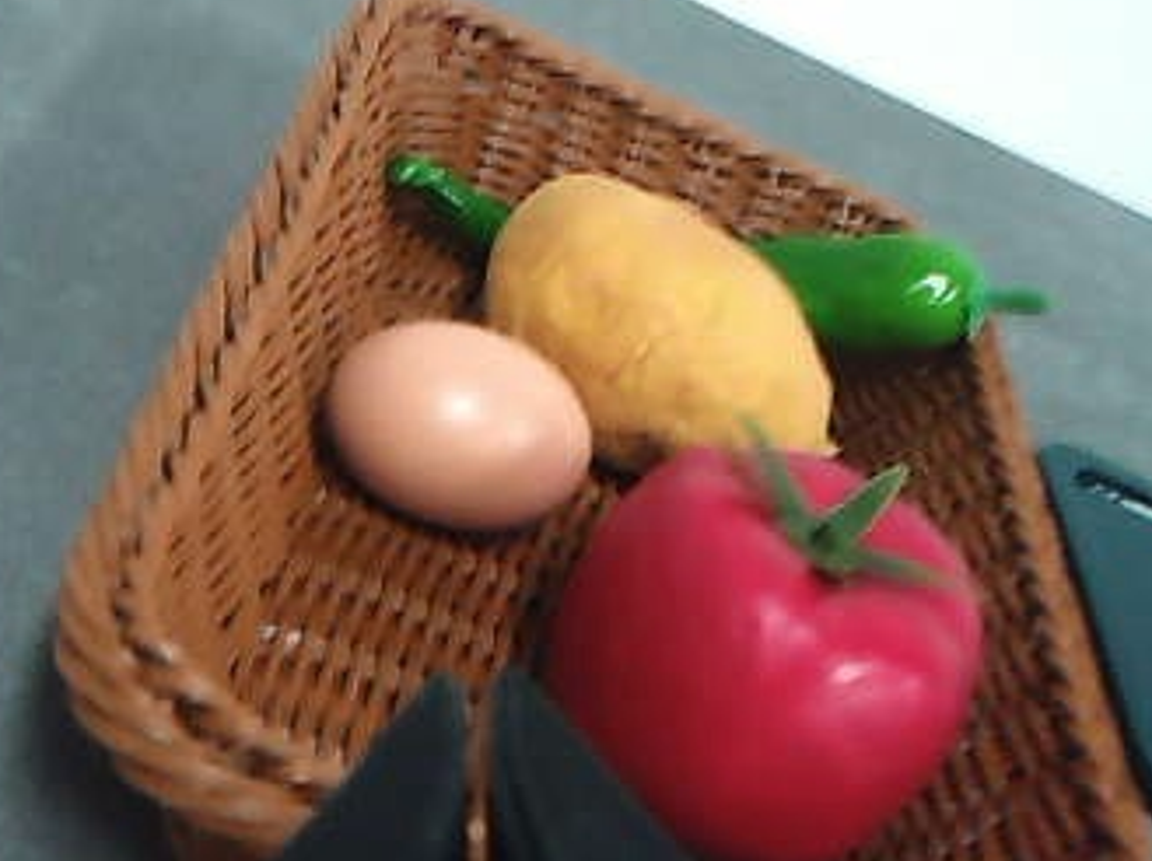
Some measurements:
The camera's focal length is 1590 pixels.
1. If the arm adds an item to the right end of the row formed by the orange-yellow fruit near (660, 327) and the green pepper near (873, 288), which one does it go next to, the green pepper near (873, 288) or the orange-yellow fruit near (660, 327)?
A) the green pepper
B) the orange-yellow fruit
A
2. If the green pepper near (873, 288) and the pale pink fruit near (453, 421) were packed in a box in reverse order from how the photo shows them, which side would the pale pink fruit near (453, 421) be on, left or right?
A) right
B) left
A
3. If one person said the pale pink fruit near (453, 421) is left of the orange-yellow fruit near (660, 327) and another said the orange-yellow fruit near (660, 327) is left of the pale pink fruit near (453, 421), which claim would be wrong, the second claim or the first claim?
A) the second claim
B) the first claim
A
